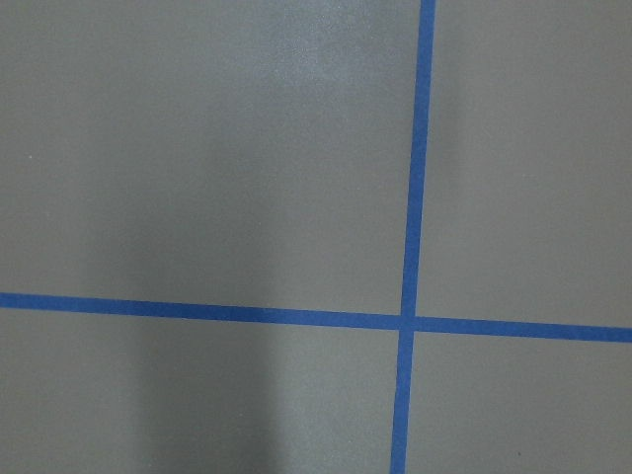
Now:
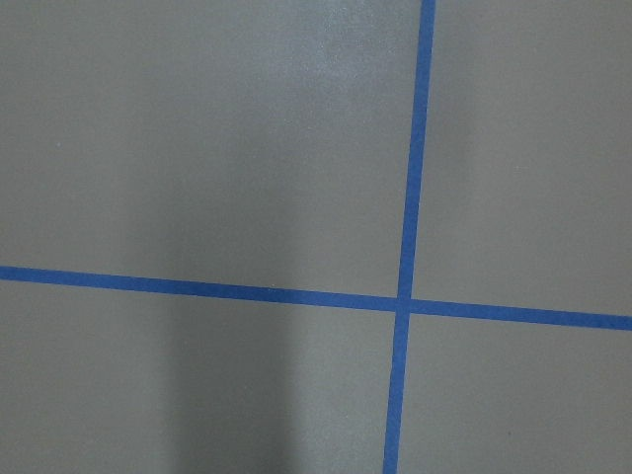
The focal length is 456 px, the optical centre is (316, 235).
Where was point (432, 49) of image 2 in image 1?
[432, 51]
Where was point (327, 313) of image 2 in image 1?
[326, 334]
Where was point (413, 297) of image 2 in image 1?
[417, 314]
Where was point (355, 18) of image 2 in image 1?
[350, 17]
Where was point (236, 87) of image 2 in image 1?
[224, 93]
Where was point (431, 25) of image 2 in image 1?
[431, 25]
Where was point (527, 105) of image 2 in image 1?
[533, 109]
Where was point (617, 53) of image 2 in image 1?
[625, 54]
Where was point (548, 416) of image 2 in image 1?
[559, 434]
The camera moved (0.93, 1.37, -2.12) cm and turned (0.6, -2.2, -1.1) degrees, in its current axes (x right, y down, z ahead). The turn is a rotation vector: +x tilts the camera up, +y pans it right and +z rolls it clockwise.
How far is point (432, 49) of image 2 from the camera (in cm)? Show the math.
Match in image 1: (432, 51)
Lens distortion: small
With the camera's turn undone = (432, 51) rotated by (-0.6, 2.2, 1.1) degrees = (454, 57)
Parallax in x = 454 - 432 = 22 px
Pixels from centre = 454 - 316 = 138 px
Depth = (focal length * move right - pixels from centre * move ahead) / parallax = (456 * 0.93 - 138 * (-2.12)) / 22 = (424.08 - (-292.56)) / 22 = 716.64 / 22 = 32.6 cm
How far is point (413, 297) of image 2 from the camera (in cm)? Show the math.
Match in image 1: (417, 314)
Lens distortion: small
With the camera's turn undone = (417, 314) rotated by (-0.6, 2.2, 1.1) degrees = (434, 322)
Parallax in y = 322 - 297 = 25 px
Pixels from centre = 322 - 235 = 87 px
Depth = (focal length * move down - pixels from centre * move ahead) / parallax = (456 * 1.37 - 87 * (-2.12)) / 25 = (624.72 - (-184.44)) / 25 = 809.16 / 25 = 32.4 cm
